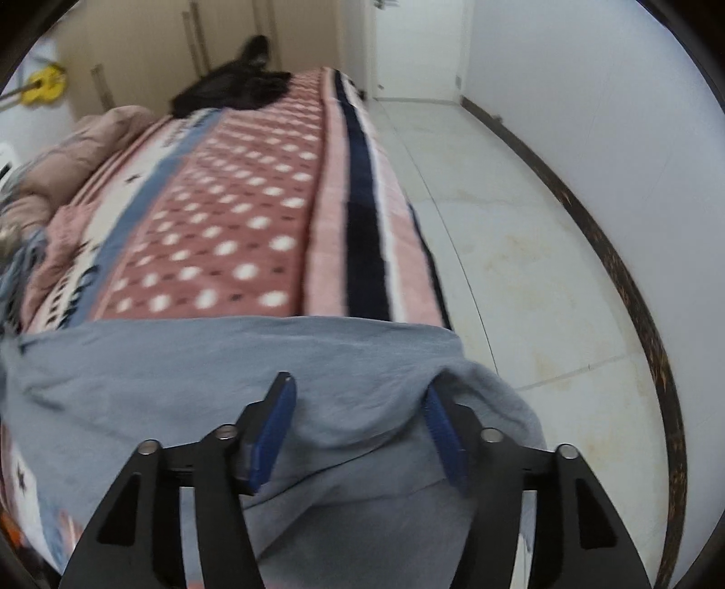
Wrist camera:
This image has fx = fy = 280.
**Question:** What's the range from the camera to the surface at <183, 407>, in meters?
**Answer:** 0.149 m

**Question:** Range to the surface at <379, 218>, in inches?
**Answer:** 10.1 in

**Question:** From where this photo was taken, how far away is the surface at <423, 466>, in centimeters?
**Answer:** 12.8 cm

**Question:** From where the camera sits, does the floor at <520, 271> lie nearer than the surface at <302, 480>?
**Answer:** No

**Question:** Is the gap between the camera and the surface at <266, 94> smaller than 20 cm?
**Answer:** No

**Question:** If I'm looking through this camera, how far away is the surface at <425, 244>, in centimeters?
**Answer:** 26.3 cm

